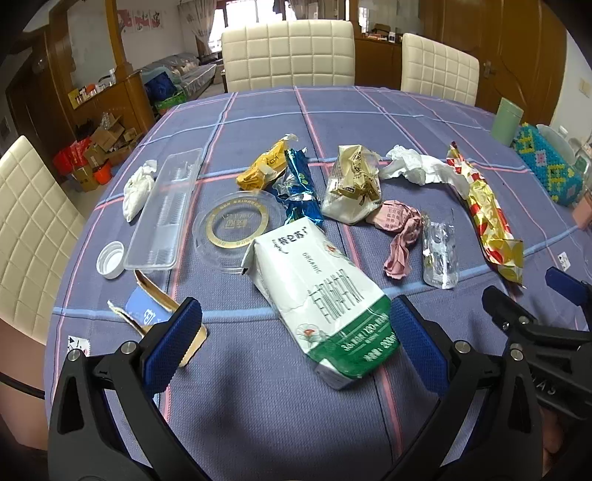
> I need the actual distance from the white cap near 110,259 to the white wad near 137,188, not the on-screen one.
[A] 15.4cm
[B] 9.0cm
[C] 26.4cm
[B] 9.0cm
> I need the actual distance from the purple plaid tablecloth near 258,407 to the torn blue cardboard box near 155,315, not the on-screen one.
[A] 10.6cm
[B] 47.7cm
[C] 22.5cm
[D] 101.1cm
[A] 10.6cm
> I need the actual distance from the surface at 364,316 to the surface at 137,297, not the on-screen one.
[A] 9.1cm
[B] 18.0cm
[B] 18.0cm
